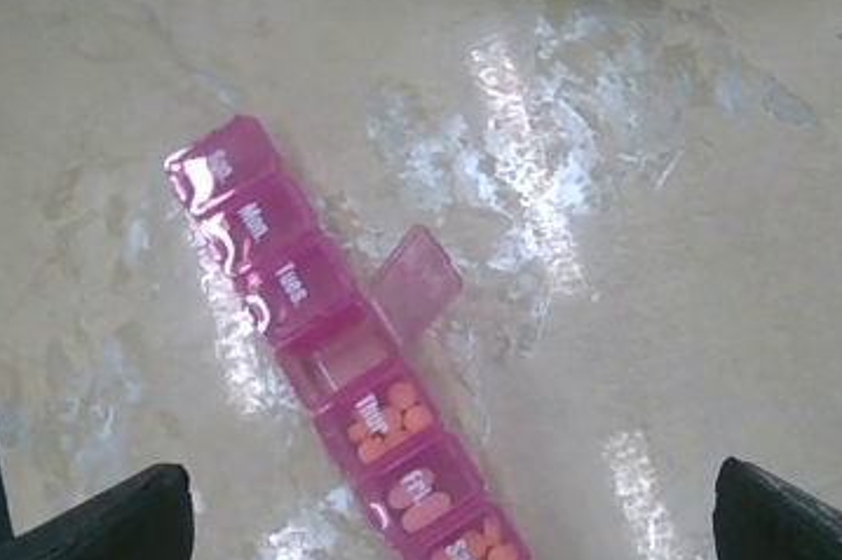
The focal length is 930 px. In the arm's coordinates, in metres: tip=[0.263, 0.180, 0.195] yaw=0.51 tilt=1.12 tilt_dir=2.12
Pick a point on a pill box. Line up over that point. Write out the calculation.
Pill box: at (474, 556)
Spot straight below the gripper: (492, 541)
Gap right in the picture ≈ -0.006 m
Gap up in the picture ≈ -0.005 m
Picture right, in the arm's axes = (cos(yaw), sin(yaw)) = (cos(0.51), sin(0.51)) = (0.873, 0.488)
Picture up, in the arm's axes = (-sin(yaw), cos(yaw)) = (-0.488, 0.873)
Move = gap right × picture right + gap up × picture up = -0.006 × (0.873, 0.488) + (-0.005) × (-0.488, 0.873) = (-0.003, -0.007) m
New position = tip + move = (0.263, 0.180) + (-0.003, -0.007) = (0.260, 0.173) m
Distance to move = √((-0.003)² + (-0.007)²) = 0.008 m
Already lined up (within 0.02 m)? 0.008 < 0.02, so yes
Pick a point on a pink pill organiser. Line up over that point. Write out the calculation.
Pink pill organiser: at (338, 333)
Spot straight below the gripper: (492, 541)
Gap right in the picture ≈ -0.055 m
Gap up in the picture ≈ 0.074 m
Picture right, in the arm's axes = (cos(yaw), sin(yaw)) = (cos(0.51), sin(0.51)) = (0.873, 0.488)
Picture up, in the arm's axes = (-sin(yaw), cos(yaw)) = (-0.488, 0.873)
Move = gap right × picture right + gap up × picture up = -0.055 × (0.873, 0.488) + 0.074 × (-0.488, 0.873) = (-0.084, 0.038) m
New position = tip + move = (0.263, 0.180) + (-0.084, 0.038) = (0.179, 0.218) m
Distance to move = √((-0.084)² + 0.038²) = 0.092 m
Already lined up (within 0.02 m)? 0.092 ≥ 0.02, so no
